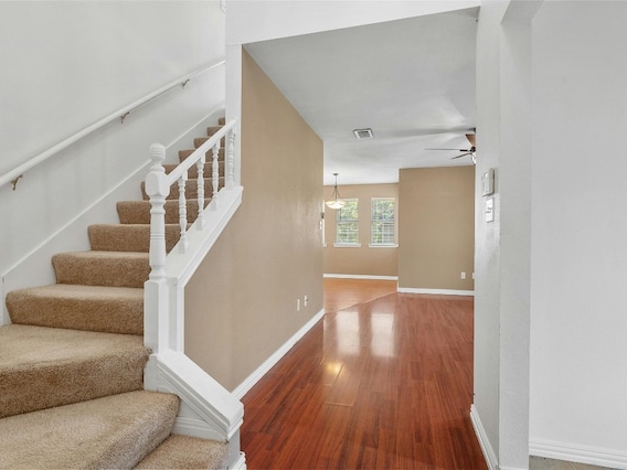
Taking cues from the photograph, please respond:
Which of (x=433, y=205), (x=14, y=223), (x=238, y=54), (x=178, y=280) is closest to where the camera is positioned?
(x=178, y=280)

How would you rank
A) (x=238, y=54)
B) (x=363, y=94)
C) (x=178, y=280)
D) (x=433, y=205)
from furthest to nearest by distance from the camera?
(x=433, y=205)
(x=363, y=94)
(x=238, y=54)
(x=178, y=280)

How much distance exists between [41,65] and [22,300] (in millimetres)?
1561

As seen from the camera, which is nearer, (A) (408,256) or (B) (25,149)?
(B) (25,149)

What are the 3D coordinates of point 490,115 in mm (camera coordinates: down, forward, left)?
(-654, 1845, -967)

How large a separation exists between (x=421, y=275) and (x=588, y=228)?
5.46 metres

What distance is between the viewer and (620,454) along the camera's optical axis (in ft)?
5.95

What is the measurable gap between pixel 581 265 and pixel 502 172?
0.76 meters

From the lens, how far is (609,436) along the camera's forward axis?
6.01 ft

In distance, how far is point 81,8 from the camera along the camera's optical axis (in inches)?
101

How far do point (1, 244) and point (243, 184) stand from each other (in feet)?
5.13

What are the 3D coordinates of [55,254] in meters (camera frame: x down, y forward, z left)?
(0.14, 2.40, 1.83)

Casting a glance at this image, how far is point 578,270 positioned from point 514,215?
0.63 metres

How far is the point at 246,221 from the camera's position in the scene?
9.12 feet

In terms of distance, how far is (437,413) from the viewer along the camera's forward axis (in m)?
2.37

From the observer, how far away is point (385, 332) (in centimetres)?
431

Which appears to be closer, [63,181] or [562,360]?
[562,360]

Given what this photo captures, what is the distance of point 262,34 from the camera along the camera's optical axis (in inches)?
103

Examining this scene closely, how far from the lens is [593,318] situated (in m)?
1.83

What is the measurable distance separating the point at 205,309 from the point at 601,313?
2.30 meters

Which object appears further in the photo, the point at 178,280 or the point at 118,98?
the point at 118,98

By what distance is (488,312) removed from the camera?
6.16ft

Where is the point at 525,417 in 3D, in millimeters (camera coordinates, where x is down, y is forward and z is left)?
(859, 1587, -998)
